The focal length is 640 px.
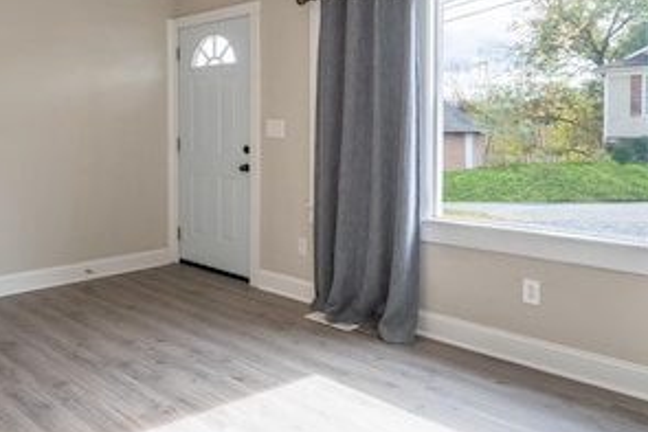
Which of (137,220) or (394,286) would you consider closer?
(394,286)

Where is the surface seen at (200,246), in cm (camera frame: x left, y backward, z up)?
(105, -531, -25)

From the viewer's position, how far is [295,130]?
4.48 m

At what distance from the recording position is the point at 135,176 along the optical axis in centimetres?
510

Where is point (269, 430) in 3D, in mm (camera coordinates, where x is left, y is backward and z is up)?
(250, -2738, -866)

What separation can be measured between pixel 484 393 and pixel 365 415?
642mm

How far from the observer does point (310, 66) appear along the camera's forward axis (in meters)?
4.30

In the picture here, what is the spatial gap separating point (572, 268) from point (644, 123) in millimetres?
760

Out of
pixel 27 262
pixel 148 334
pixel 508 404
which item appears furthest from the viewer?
pixel 27 262

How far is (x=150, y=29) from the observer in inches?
199

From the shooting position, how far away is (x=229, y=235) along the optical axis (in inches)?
200

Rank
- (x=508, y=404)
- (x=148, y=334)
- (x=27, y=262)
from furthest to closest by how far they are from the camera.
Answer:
(x=27, y=262)
(x=148, y=334)
(x=508, y=404)

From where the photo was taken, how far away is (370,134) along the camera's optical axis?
4.02 meters

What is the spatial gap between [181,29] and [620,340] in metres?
3.77

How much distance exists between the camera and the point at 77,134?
15.3ft

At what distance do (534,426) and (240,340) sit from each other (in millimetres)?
1529

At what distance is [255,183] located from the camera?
15.6 ft

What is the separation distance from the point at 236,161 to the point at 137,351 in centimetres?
191

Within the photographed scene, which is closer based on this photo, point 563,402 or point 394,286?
point 563,402

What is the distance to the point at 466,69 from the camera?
3845mm

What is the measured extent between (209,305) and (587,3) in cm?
282

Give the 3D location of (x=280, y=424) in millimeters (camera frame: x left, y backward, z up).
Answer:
(210, -2802, -857)
